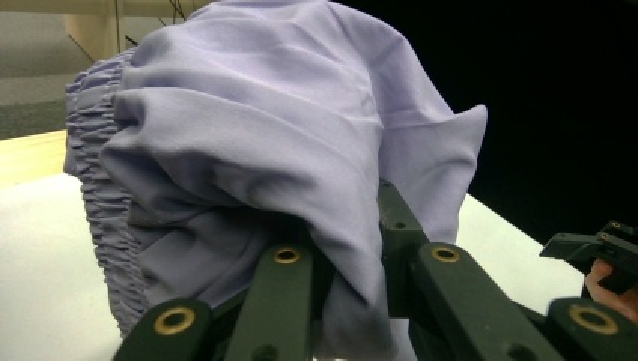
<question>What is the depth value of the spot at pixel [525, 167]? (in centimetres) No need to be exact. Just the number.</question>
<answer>93</answer>
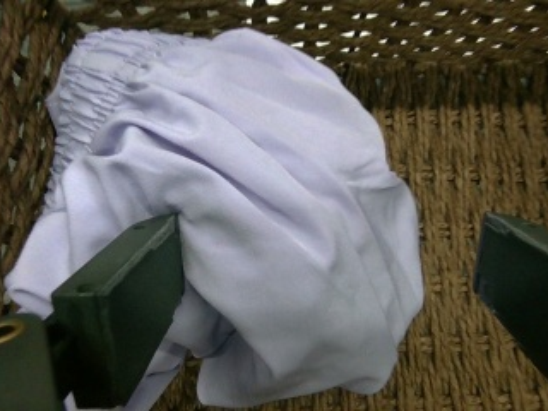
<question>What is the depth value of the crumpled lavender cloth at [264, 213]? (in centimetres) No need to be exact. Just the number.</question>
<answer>10</answer>
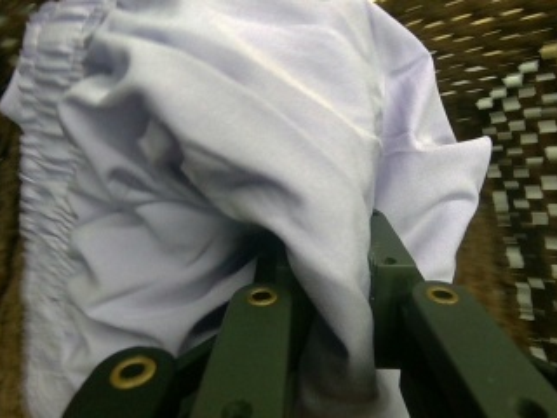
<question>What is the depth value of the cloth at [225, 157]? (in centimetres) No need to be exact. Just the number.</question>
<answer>8</answer>
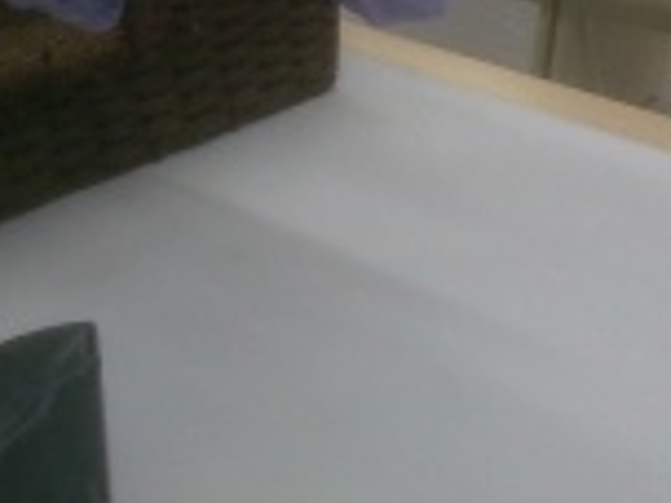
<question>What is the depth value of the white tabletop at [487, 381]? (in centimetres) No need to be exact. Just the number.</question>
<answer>34</answer>
